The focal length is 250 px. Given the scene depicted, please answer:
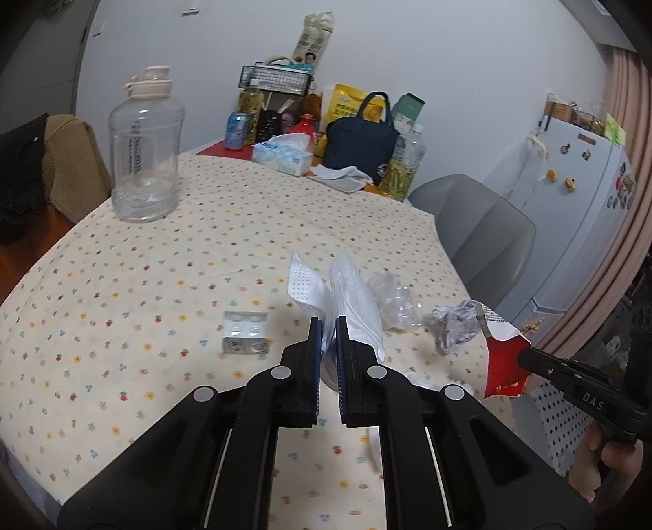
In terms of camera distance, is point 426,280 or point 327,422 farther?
point 426,280

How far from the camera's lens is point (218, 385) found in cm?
17.5

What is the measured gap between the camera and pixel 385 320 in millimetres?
280

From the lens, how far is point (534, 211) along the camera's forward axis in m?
0.888

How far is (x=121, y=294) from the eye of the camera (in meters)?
0.201

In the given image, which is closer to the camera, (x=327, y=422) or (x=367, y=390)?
(x=367, y=390)

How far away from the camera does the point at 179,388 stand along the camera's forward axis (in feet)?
0.517

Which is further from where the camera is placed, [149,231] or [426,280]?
[426,280]

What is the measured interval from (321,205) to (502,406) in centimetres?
47.2

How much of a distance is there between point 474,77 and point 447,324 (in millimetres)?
1157

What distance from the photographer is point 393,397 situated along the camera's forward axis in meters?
0.065

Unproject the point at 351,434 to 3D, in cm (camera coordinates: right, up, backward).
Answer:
(2.1, -14.4, -17.2)

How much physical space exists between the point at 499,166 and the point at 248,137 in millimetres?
1168

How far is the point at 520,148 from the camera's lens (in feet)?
2.957

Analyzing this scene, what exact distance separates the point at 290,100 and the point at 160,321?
0.860 metres

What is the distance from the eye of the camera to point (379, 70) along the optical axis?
79.1 cm

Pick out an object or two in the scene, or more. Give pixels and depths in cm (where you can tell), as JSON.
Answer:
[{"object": "white paper bag", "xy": [351, 294], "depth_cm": 16.2}, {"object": "torn red-and-white wrapper", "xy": [503, 359], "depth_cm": 17.8}, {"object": "small white box", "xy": [245, 332]}]

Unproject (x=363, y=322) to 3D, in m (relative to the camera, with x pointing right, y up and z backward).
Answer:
(0.024, -0.039, -0.154)
